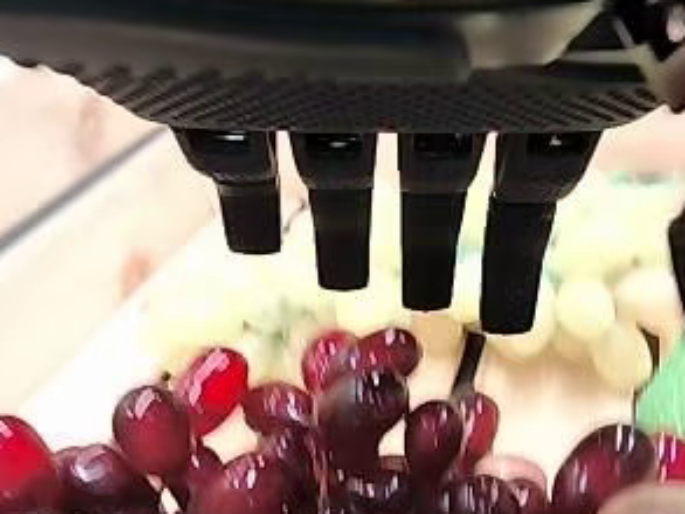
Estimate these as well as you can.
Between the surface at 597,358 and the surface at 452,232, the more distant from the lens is the surface at 597,358.
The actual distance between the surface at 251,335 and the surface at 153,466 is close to 9.9 centimetres.
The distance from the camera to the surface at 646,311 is 24.6 centimetres.
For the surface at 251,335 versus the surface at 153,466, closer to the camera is the surface at 153,466.
